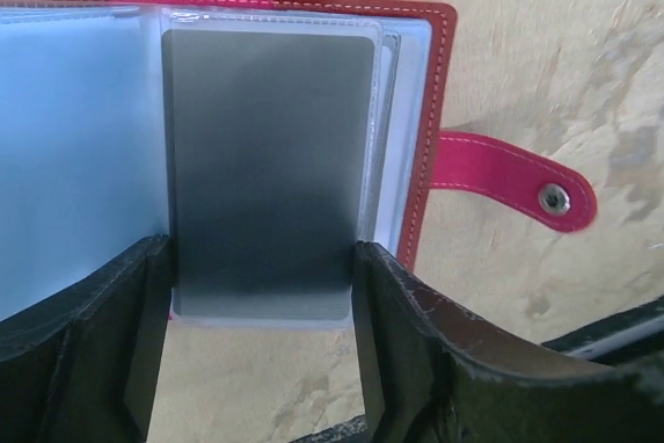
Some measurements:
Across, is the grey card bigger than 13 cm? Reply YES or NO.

NO

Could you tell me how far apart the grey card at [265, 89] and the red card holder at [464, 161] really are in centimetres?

About 7.9 cm, straight-line.

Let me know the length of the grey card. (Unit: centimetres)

My estimate is 8.4 cm.

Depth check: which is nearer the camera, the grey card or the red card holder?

The grey card, it seems.

